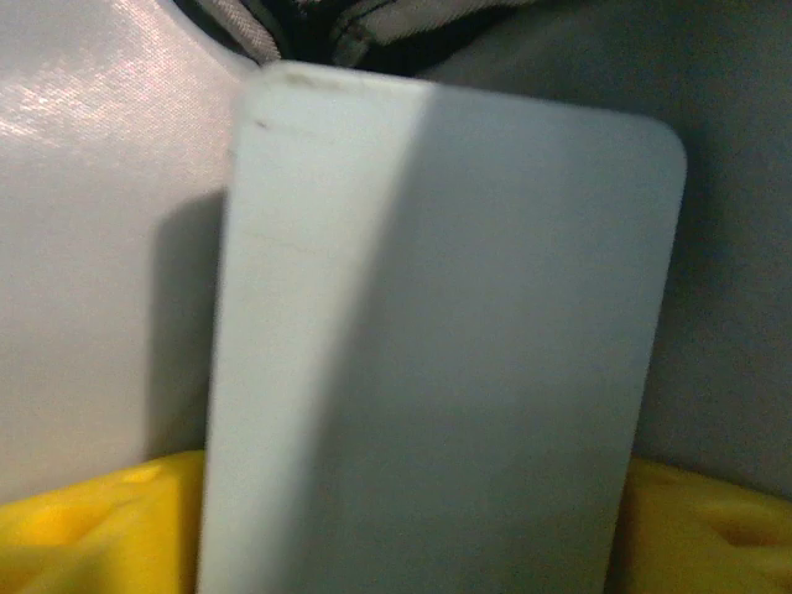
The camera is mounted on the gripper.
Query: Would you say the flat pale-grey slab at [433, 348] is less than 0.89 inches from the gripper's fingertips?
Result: nope
